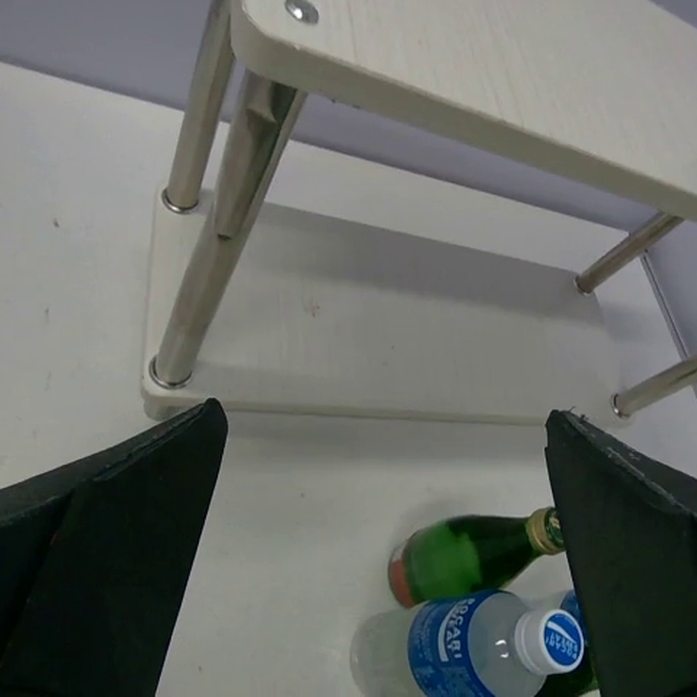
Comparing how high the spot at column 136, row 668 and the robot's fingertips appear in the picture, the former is lower.
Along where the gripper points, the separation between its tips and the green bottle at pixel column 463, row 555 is 2.5 inches.
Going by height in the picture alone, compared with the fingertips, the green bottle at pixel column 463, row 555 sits lower.
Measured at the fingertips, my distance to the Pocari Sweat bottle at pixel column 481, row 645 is 8.7 inches.
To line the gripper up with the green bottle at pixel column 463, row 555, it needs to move 1.8 inches right.
